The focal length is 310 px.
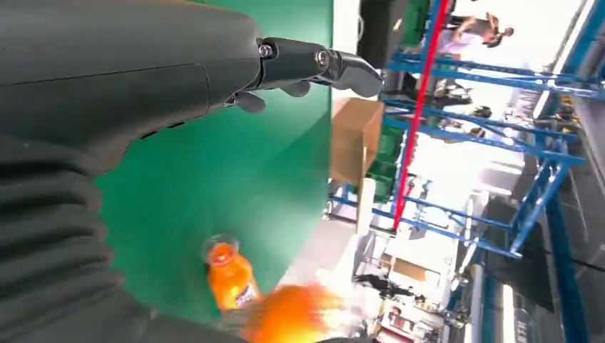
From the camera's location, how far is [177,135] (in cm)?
40.4

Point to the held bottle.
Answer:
[231, 274]

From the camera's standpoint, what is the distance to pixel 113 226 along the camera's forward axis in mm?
351
